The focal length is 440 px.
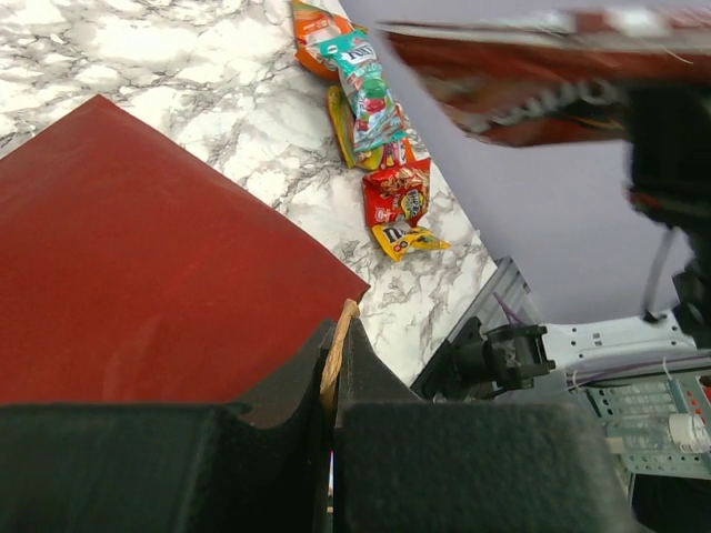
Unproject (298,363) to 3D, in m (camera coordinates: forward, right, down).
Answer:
(0.100, -0.014, 0.021)

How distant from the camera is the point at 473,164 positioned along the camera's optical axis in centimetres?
82.8

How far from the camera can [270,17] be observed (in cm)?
65.4

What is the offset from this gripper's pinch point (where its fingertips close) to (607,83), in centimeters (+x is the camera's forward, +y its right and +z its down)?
(9.3, 14.6, -12.4)

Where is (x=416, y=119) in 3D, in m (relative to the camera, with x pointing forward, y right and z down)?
(0.842, 0.109, -0.297)

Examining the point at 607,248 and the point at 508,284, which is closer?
the point at 607,248

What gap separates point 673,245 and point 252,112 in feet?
2.282

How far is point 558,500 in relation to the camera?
0.029m

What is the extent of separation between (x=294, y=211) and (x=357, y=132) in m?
0.149

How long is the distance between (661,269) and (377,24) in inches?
26.40

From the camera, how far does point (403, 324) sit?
2.096 ft

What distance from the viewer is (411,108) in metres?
0.836

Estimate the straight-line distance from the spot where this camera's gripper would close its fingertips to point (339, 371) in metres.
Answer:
0.054

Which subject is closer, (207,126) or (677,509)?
(207,126)

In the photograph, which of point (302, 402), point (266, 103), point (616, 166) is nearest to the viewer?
point (302, 402)

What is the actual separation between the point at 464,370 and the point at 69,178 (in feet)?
1.826

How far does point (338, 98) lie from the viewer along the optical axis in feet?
2.151

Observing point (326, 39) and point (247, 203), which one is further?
point (326, 39)

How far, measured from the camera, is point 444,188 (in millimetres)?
825

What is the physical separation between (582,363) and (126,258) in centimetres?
56.6

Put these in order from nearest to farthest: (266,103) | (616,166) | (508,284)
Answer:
(266,103), (616,166), (508,284)

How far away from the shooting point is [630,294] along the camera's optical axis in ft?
2.598

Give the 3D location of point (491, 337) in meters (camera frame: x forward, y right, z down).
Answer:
(0.615, 0.186, 0.091)

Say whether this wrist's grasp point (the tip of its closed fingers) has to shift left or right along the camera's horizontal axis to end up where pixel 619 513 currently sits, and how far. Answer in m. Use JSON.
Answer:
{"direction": "right", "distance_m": 0.024}

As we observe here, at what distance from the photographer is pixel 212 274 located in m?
0.294

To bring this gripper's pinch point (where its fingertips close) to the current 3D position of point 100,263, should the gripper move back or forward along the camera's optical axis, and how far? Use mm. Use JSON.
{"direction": "forward", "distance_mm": 118}

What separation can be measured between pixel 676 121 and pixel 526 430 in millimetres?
281
